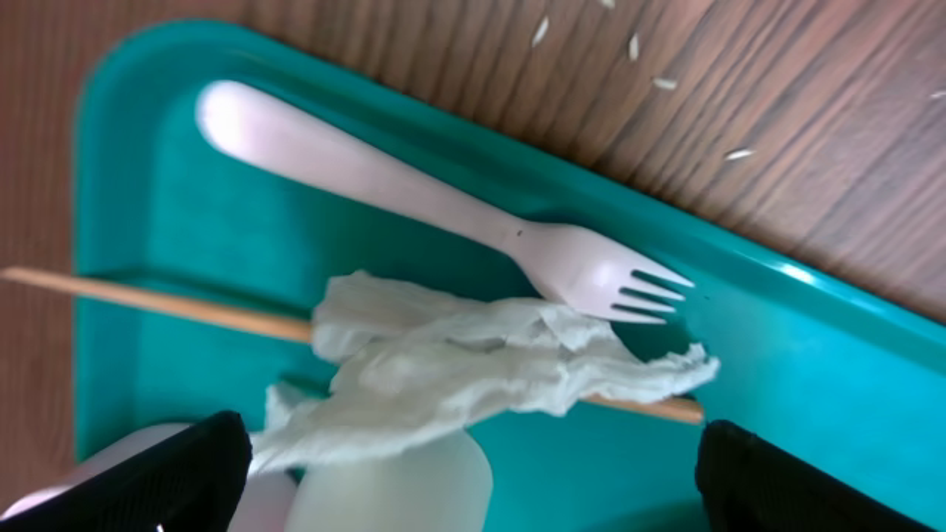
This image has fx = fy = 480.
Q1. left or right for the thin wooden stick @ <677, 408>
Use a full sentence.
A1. The side of the gripper that the thin wooden stick @ <677, 408> is on is the right.

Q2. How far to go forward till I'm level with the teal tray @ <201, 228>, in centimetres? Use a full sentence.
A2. The approach-axis offset between the TCP and the teal tray @ <201, 228> is 8.4 cm.

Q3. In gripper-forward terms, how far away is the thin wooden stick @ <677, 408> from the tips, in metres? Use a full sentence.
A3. The approach depth from the fingertips to the thin wooden stick @ <677, 408> is about 0.059 m.

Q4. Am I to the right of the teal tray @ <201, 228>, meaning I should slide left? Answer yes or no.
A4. yes

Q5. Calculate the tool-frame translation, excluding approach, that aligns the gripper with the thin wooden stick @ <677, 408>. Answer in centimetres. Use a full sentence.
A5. The gripper should go 7.2 cm to the right and 4.7 cm down.

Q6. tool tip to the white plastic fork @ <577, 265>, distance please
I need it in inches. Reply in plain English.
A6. Straight-line range from the fingertips to the white plastic fork @ <577, 265>: 2.6 in.

